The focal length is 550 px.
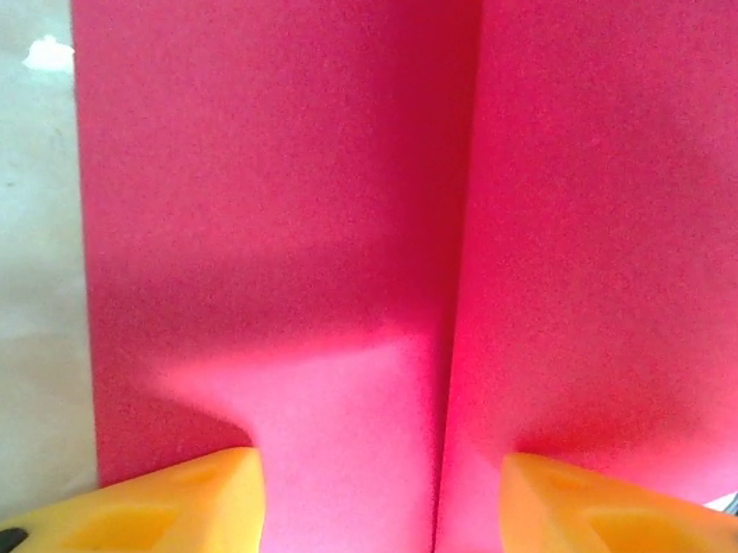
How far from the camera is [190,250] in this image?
6.9 cm

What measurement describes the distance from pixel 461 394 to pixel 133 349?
2.17 inches

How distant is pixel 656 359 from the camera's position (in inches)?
3.52

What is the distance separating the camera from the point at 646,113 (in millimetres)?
77

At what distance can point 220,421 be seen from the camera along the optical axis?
8.2 centimetres

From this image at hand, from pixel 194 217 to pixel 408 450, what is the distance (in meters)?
0.06

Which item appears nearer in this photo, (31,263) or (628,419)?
(31,263)

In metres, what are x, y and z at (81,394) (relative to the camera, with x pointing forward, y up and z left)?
(0.070, -0.015, 0.037)

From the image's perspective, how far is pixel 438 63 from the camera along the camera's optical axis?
0.07m

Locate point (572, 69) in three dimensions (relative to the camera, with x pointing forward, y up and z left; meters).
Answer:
(0.075, 0.029, -0.028)

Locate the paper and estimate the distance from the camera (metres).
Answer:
[290, 214], 0.074 metres

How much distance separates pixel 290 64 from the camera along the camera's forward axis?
0.07 meters

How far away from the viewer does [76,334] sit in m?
0.07

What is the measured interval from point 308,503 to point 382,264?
4.6 centimetres

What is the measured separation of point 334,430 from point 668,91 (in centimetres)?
7.3

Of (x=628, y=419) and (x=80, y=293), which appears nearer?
(x=80, y=293)

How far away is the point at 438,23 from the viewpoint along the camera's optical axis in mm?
72
